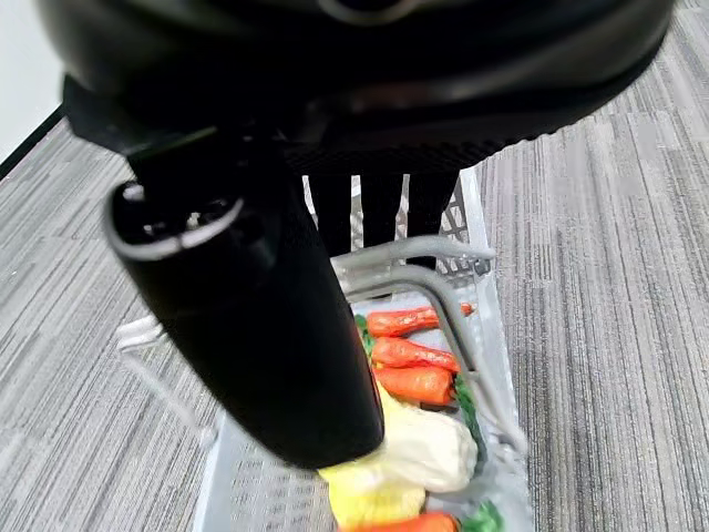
<question>What is the distance between the camera and the spot at column 68, row 418? Give it in cm.</question>
<answer>The spot at column 68, row 418 is at a depth of 79.9 centimeters.</answer>
<question>If you measured straight from the spot at column 342, row 366 to the spot at column 677, row 135 with a ruler, what would you get? Give it in cm.</question>
<answer>The straight-line distance between the spot at column 342, row 366 and the spot at column 677, row 135 is 109.4 centimeters.</answer>
<question>How far does the camera sit from the spot at column 342, row 366? Give it in cm.</question>
<answer>The spot at column 342, row 366 has a depth from the camera of 7.2 centimeters.</answer>
<question>How long would a straight line from the spot at column 521, row 229 to the spot at column 52, row 402 be? Give it in cm.</question>
<answer>The spot at column 521, row 229 and the spot at column 52, row 402 are 121.5 centimeters apart.</answer>
<question>I want to know how far the spot at column 671, row 155 is from the camera. Give it in cm.</question>
<answer>Along the camera's viewing axis, the spot at column 671, row 155 is 74.7 centimeters out.</answer>
<question>I'm wondering how far the spot at column 671, row 155 is from the spot at column 581, row 283. Give it in cm.</question>
<answer>The estimated distance from the spot at column 671, row 155 to the spot at column 581, row 283 is 41.8 centimeters.</answer>
